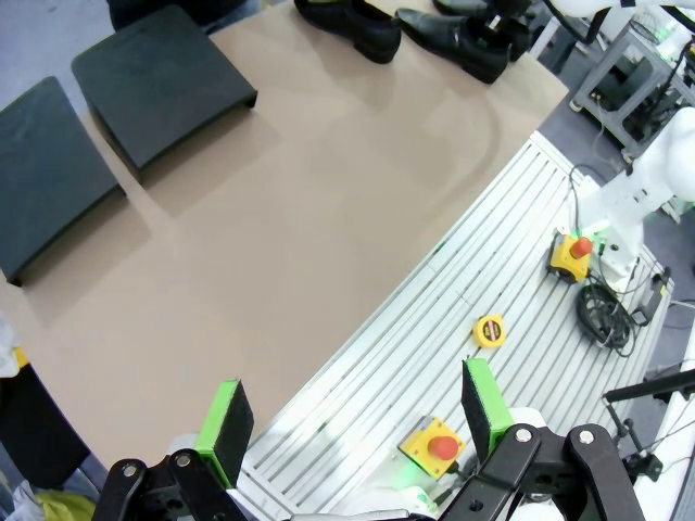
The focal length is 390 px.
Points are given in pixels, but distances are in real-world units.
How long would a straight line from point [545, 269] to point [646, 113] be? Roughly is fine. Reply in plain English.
Point [646, 113] lies at a distance from point [545, 269] of about 218 cm.
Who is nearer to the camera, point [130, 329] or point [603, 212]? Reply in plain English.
Checking point [130, 329] against point [603, 212], the one with less depth is point [130, 329].
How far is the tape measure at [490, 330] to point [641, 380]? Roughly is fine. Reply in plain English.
A string stretched from the tape measure at [490, 330] to point [641, 380] would measure 46 cm.
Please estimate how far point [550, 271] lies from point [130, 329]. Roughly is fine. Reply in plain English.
Point [550, 271] and point [130, 329] sit about 79 cm from each other.
